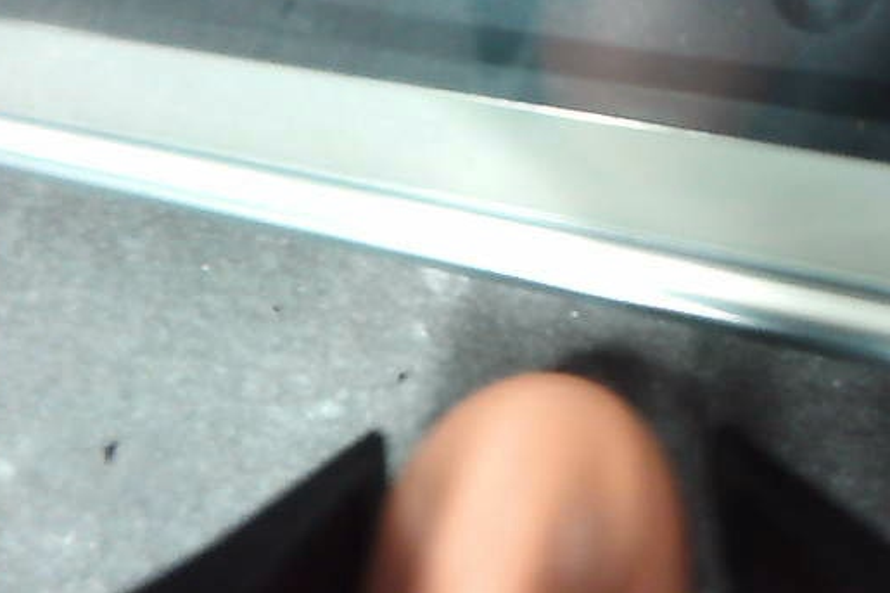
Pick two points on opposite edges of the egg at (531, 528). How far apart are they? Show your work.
Physical size ≈ 3.6 cm
Edges: (381, 528), (685, 528)
Size in pixels = 685 - 381 = 304 px
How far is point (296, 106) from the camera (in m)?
0.096
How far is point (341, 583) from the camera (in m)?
0.100
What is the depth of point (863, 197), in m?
0.076
